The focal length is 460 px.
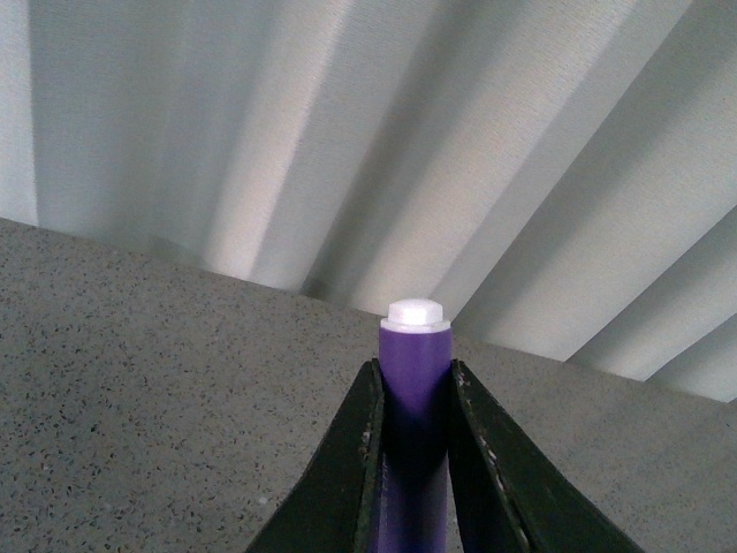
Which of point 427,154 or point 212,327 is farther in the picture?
point 427,154

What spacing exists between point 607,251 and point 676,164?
91 mm

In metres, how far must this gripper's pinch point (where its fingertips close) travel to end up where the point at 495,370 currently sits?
0.381

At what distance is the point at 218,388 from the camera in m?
0.296

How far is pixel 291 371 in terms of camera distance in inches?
13.24

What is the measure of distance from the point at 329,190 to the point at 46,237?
0.685ft

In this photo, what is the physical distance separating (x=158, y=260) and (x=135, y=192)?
0.055 meters

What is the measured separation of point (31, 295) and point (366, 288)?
0.860ft

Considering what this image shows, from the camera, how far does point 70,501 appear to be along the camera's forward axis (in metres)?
0.210

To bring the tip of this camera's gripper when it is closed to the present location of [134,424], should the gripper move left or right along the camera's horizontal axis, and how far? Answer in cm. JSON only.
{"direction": "left", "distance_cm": 13.8}

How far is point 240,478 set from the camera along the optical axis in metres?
0.255

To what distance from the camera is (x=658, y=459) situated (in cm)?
46.3

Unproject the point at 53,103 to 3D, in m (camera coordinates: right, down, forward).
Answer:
(-0.193, -0.110, 0.279)

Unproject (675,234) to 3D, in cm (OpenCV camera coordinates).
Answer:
(27.7, -4.4, 41.0)

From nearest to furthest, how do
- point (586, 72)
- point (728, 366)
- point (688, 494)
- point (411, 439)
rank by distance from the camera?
1. point (411, 439)
2. point (586, 72)
3. point (688, 494)
4. point (728, 366)

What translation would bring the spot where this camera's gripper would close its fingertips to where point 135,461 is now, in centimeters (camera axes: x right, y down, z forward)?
(-13.0, 7.1, 13.5)

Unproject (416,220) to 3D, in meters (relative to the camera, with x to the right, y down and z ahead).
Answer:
(0.041, -0.053, 0.392)

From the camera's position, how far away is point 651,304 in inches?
19.57

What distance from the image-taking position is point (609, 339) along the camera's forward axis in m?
0.526

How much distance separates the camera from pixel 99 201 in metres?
0.342

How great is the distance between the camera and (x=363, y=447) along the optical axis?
2.80 inches

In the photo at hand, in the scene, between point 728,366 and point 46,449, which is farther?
point 728,366

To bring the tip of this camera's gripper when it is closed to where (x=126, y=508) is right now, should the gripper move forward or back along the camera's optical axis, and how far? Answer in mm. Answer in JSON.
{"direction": "forward", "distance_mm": 116}

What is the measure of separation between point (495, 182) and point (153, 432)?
288 mm

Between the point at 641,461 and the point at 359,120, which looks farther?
the point at 641,461

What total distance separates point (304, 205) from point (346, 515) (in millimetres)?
311

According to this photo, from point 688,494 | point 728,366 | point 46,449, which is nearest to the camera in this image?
point 46,449
